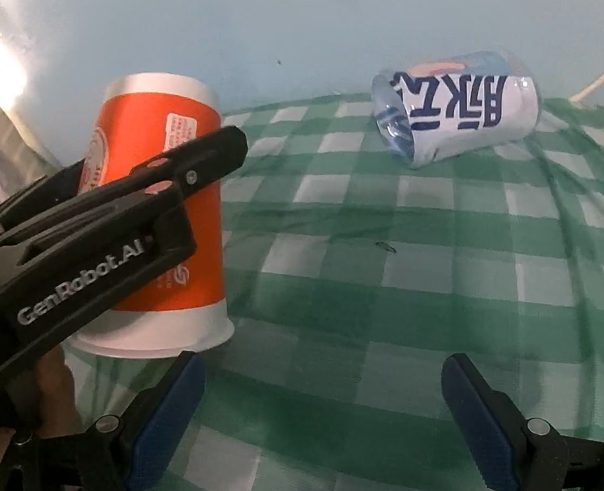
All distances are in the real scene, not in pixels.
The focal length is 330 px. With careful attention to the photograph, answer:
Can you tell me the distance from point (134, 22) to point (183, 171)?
0.361 meters

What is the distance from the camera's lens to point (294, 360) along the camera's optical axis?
5.85 inches

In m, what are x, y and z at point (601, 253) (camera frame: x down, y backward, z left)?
(0.001, -0.128, -0.166)

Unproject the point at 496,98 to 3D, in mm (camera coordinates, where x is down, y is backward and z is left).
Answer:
(-95, -166, -118)

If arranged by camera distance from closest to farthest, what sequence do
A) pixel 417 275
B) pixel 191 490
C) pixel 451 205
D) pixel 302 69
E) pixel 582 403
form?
pixel 582 403, pixel 191 490, pixel 417 275, pixel 451 205, pixel 302 69

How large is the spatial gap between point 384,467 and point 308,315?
0.270 ft

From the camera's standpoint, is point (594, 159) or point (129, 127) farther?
point (594, 159)

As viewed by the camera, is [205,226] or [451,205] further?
[451,205]

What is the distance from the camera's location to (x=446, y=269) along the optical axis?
15.6 cm

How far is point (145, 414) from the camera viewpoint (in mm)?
72

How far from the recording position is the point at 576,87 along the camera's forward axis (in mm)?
217

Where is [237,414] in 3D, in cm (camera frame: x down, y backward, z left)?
(7.8, -13.7, 3.1)

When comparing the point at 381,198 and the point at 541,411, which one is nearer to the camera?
the point at 541,411

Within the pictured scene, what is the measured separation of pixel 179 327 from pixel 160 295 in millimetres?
14

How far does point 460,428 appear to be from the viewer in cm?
8.3

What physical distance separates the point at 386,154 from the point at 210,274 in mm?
167

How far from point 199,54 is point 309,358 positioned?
0.353 metres

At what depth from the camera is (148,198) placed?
7.5 centimetres

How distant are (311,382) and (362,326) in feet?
0.117

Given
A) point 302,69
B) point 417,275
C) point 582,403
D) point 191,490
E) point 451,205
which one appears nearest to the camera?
point 582,403

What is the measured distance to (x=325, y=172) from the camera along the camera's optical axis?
9.40 inches

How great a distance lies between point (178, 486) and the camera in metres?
0.118

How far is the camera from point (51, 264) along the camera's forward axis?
5.6 centimetres
